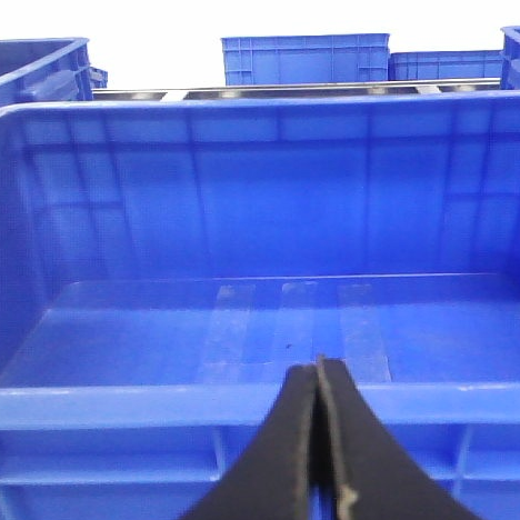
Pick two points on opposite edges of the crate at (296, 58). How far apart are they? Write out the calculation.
Real span ≈ 36.0 cm
Edges: (225, 61), (388, 57)
Apparent span = √((388 - 225)² + (61 - 57)²) = 163 px
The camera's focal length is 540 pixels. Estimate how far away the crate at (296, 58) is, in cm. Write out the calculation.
Depth = focal length × real span / apparent span = 540 × 36.0 / 163 = 119.3 cm
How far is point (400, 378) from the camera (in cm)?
36.8
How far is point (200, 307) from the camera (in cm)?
44.4
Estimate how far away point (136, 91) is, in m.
1.027
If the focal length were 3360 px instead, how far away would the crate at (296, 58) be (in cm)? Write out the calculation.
Depth = focal length × real span / apparent span = 3360 × 36.0 / 163 = 742.1 cm
